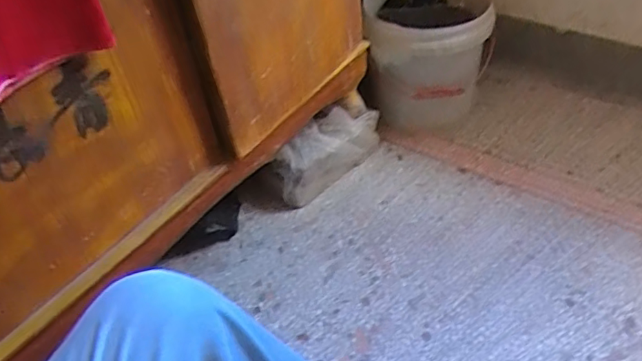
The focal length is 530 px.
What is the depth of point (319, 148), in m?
1.026
